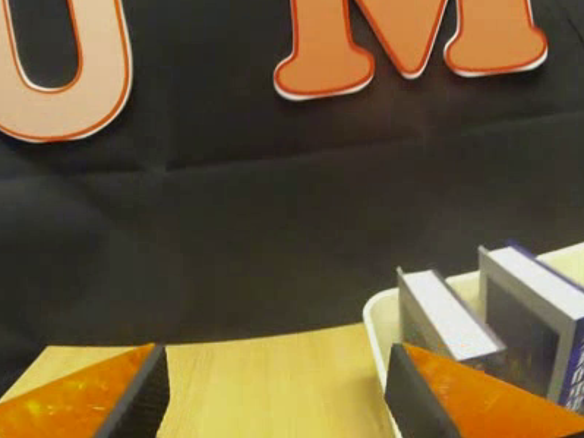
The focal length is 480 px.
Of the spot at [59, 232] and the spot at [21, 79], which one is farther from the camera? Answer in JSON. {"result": "spot at [59, 232]"}
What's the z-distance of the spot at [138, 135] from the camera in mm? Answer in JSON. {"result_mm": 600}
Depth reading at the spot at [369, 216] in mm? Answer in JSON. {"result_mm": 677}
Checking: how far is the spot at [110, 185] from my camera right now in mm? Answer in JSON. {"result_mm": 630}
